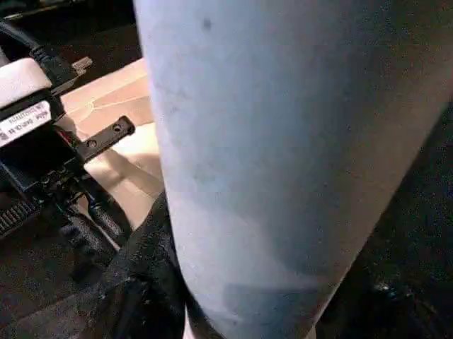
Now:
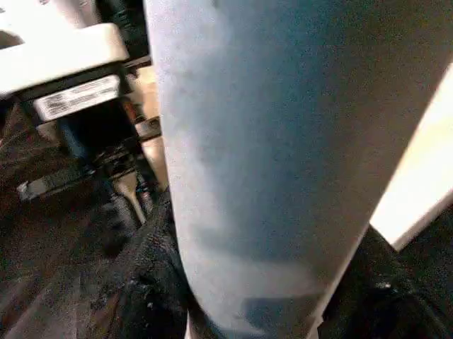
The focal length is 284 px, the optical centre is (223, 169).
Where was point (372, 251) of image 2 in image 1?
on the gripper
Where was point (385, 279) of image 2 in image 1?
on the gripper
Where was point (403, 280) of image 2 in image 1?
on the gripper
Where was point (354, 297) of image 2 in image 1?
on the gripper
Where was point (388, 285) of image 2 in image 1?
on the gripper
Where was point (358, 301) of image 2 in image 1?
on the gripper
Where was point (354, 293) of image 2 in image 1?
on the gripper
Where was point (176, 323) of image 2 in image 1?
on the gripper
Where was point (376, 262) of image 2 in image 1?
on the gripper
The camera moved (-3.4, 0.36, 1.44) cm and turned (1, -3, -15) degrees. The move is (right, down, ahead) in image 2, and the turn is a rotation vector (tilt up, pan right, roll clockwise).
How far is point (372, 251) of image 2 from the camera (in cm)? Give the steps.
Match in image 1: it moves with the camera, so can't triangulate
Depth ≈ 7.1 cm
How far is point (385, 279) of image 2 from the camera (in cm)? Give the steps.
Match in image 1: it moves with the camera, so can't triangulate
Depth ≈ 6.4 cm
